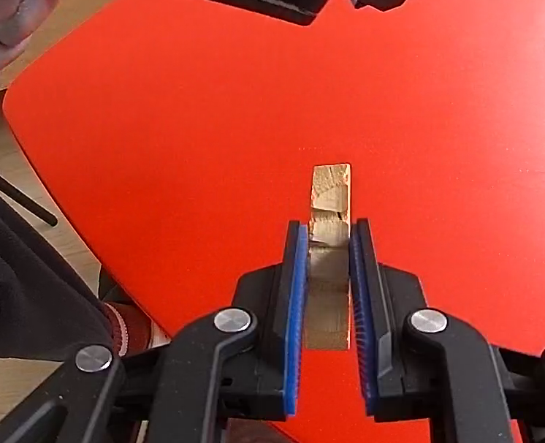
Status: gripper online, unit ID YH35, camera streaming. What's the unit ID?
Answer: YH35
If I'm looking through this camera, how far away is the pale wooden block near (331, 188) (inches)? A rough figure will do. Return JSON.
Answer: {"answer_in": 5}
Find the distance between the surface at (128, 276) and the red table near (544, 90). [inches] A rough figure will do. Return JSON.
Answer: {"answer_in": 9}
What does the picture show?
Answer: A black gripper with blue-lined fingers is positioned around a narrow column of pale wooden pieces over a red table.
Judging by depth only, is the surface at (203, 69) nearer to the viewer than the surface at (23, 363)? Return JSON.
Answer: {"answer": true}
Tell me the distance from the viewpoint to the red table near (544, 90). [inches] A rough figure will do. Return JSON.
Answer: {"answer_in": 8}
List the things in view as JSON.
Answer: ["red table", "pale wooden pieces", "black gripper with blue-lined fingers", "wooden floor", "dark trouser leg", "shoe"]
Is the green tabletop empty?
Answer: The tabletop is red, not green, and there is pale wood on it.
